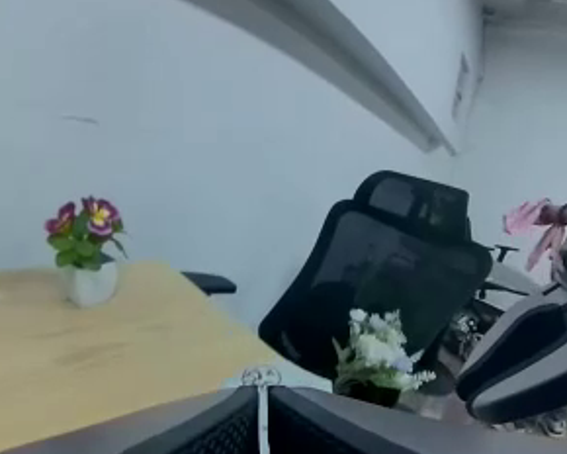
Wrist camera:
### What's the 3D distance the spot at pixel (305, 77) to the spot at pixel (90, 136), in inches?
31.4 inches.

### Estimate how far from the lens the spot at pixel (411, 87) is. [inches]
57.7 inches.

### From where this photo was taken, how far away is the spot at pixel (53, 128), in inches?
20.2 inches.

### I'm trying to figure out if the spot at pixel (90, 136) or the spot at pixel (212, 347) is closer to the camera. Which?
The spot at pixel (212, 347).

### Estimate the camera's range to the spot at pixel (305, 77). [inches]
41.8 inches.

